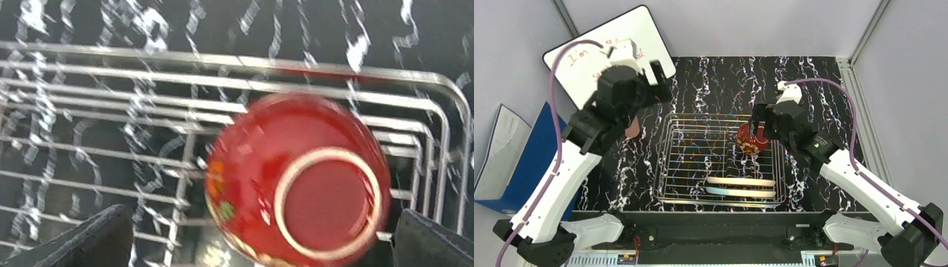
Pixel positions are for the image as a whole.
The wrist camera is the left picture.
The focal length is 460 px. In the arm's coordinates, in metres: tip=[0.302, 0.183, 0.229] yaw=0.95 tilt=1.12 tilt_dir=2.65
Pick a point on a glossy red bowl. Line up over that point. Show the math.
Glossy red bowl: pixel (296, 182)
Spot straight below the gripper: (309, 240)
Gap right in the picture ≈ -0.004 m
Gap up in the picture ≈ 0.029 m
Picture right, in the arm's axes = (cos(yaw), sin(yaw)) = (cos(0.95), sin(0.95)) = (0.582, 0.813)
Picture up, in the arm's axes = (-sin(yaw), cos(yaw)) = (-0.813, 0.582)
Move = gap right × picture right + gap up × picture up = -0.004 × (0.582, 0.813) + 0.029 × (-0.813, 0.582) = (-0.026, 0.014) m
New position = tip + move = (0.302, 0.183) + (-0.026, 0.014) = (0.276, 0.197) m
Distance to move = √((-0.026)² + 0.014²) = 0.030 m
Lined up to begin with (within 0.02 m)? 0.030 ≥ 0.02, so no
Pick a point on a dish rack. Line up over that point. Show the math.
Dish rack: pixel (37, 67)
Spot straight below the gripper: (309, 240)
Gap right in the picture ≈ -0.275 m
Gap up in the picture ≈ 0.176 m
Picture right, in the arm's axes = (cos(yaw), sin(yaw)) = (cos(0.95), sin(0.95)) = (0.582, 0.813)
Picture up, in the arm's axes = (-sin(yaw), cos(yaw)) = (-0.813, 0.582)
Move = gap right × picture right + gap up × picture up = -0.275 × (0.582, 0.813) + 0.176 × (-0.813, 0.582) = (-0.303, -0.121) m
New position = tip + move = (0.302, 0.183) + (-0.303, -0.121) = (-0.001, 0.062) m
Distance to move = √((-0.303)² + (-0.121)²) = 0.326 m
Lined up to begin with (within 0.02 m)? 0.326 ≥ 0.02, so no
